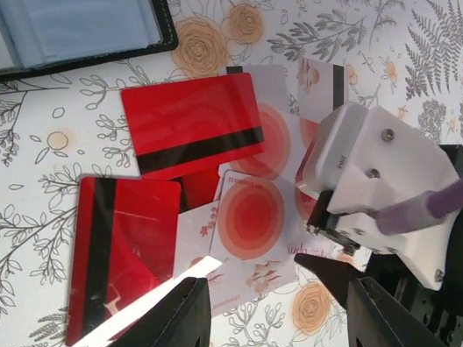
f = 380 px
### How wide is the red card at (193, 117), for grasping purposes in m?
0.053 m

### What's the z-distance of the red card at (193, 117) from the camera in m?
0.228 m

